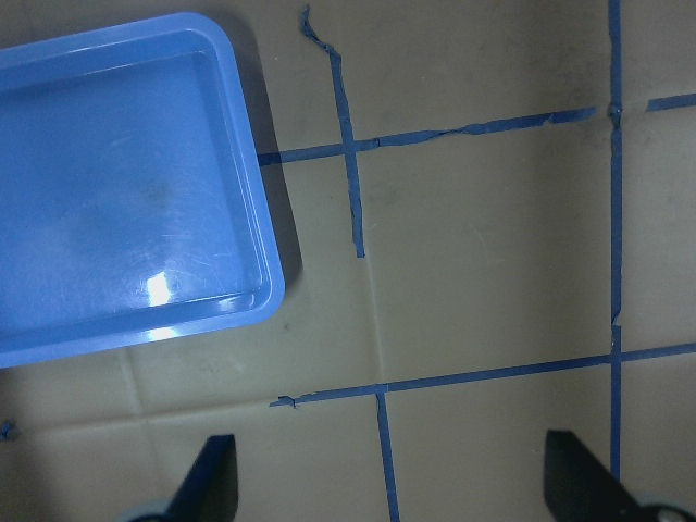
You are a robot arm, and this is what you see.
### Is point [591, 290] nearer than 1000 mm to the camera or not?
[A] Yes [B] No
[A] Yes

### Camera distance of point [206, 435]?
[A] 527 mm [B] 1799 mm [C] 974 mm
[A] 527 mm

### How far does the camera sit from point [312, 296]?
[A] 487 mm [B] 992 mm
[A] 487 mm

